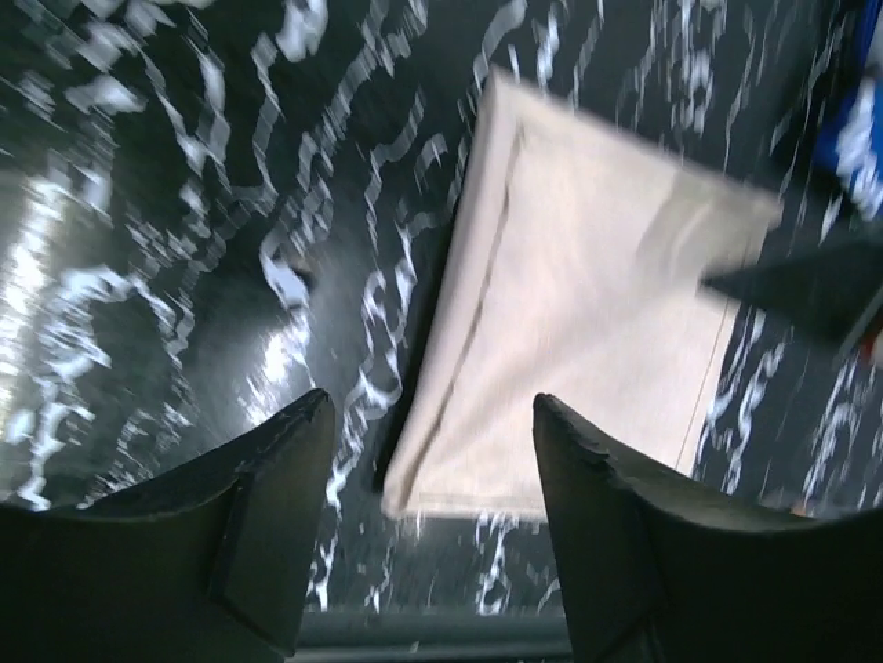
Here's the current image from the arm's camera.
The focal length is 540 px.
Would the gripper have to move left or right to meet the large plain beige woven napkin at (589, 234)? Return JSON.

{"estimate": "right"}

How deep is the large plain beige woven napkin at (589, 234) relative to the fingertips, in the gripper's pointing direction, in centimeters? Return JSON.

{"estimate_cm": 18.3}

